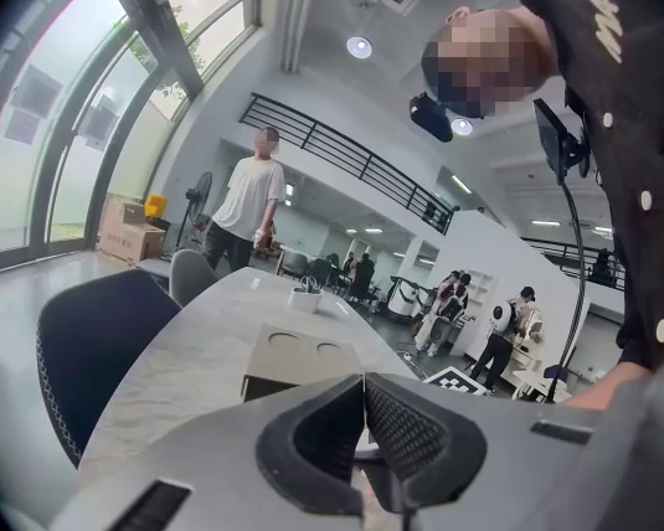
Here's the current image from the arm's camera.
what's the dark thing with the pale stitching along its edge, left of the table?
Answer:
a chair
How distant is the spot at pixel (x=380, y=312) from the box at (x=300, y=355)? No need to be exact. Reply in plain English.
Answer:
Approximately 4.4 metres.
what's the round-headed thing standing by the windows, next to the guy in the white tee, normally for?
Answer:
blowing air to cool the room
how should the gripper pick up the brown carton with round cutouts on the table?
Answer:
Grip it gently by opposite sides so the cardboard doesn't get crushed.
